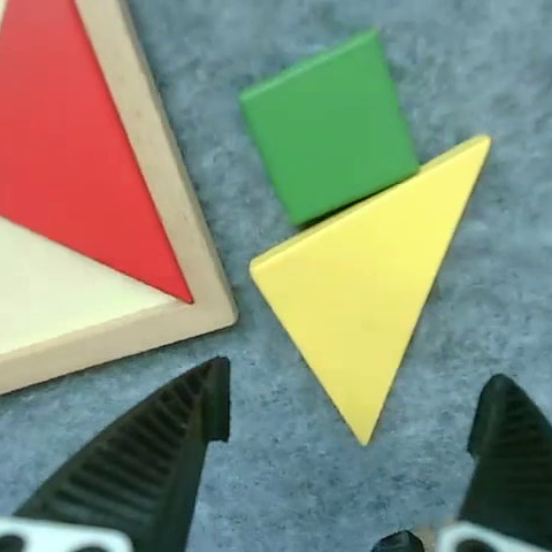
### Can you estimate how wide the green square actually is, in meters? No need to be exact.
The green square is approximately 0.03 m in width.

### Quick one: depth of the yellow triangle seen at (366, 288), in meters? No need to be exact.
The distance from the camera to the yellow triangle seen at (366, 288) is 0.14 m.

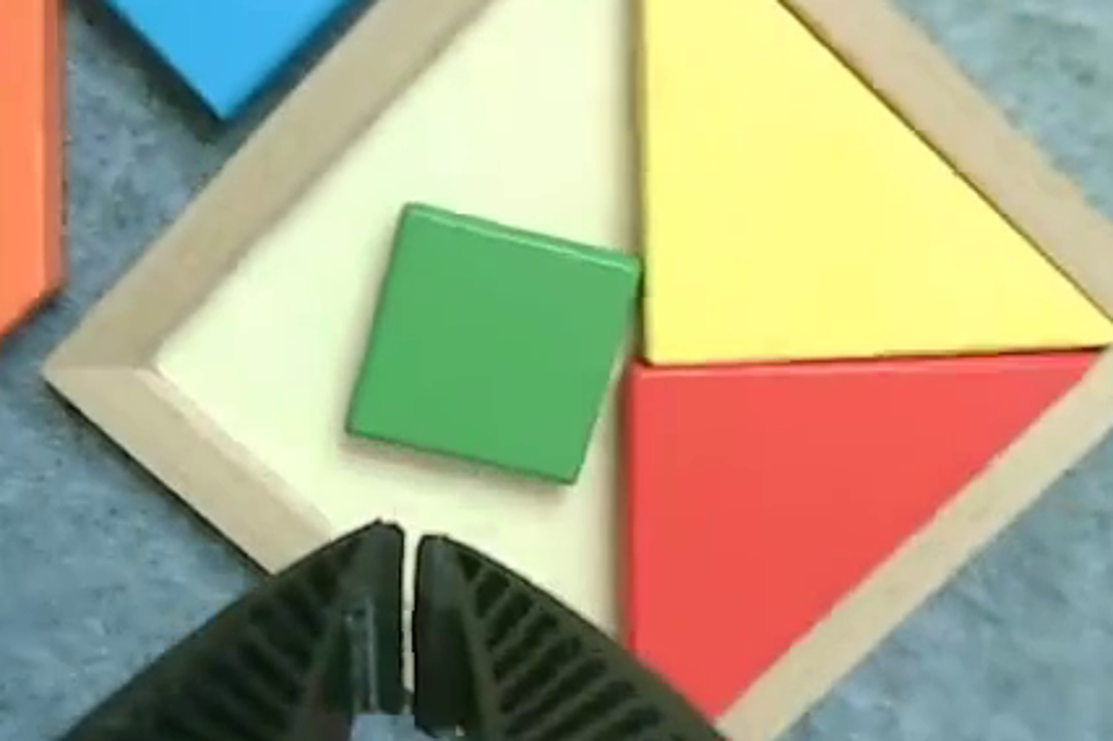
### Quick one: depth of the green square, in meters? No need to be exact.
The distance from the camera to the green square is 0.17 m.

